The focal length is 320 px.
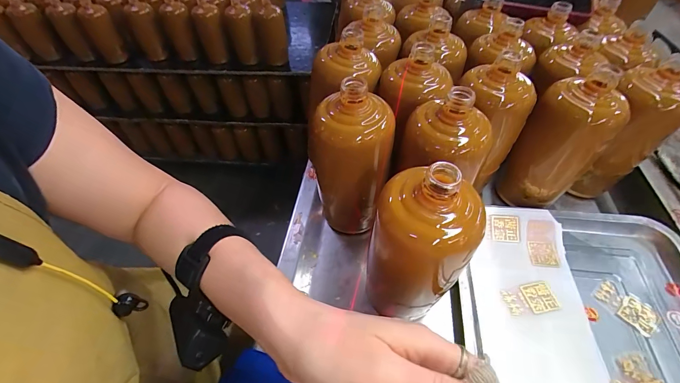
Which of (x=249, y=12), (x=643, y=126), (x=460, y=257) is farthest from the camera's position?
(x=249, y=12)

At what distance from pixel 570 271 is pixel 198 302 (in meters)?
0.401

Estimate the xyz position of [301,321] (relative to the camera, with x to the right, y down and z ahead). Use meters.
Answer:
(-0.022, 0.074, 0.187)

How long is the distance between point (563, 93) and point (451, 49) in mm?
136

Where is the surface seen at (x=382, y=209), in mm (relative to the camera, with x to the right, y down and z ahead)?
(35, 14, 264)

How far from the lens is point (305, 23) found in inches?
47.99

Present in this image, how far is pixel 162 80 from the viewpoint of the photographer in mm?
1136

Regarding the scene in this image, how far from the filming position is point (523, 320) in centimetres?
34.4

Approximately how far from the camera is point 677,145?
0.499m

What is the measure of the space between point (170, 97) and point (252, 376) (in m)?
1.161

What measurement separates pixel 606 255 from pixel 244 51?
3.415 ft

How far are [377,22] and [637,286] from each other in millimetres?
435

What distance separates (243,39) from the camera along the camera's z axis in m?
1.005

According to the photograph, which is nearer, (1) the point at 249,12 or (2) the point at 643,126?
(2) the point at 643,126

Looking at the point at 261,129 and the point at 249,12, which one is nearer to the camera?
the point at 249,12

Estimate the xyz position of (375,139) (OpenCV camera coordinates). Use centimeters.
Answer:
(3.4, -4.9, 30.2)

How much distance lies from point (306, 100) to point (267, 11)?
0.283 metres

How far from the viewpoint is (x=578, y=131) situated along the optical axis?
35.1 centimetres

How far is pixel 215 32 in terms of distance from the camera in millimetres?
1000

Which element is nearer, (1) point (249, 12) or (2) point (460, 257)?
(2) point (460, 257)

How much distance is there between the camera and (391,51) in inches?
17.17

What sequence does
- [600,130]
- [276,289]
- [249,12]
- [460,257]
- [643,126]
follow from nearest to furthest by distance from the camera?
[276,289], [460,257], [600,130], [643,126], [249,12]

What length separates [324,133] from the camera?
0.995ft
